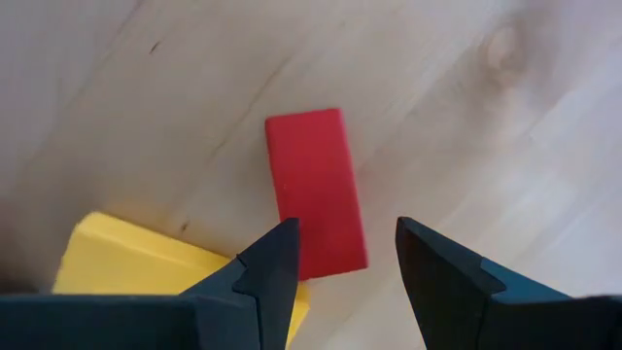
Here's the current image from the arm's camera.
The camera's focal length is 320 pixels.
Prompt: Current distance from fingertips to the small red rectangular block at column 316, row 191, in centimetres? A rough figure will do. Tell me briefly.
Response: 2 cm in a straight line.

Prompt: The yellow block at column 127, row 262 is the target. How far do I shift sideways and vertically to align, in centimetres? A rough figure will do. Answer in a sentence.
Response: It needs 8 cm to the left and 2 cm down.

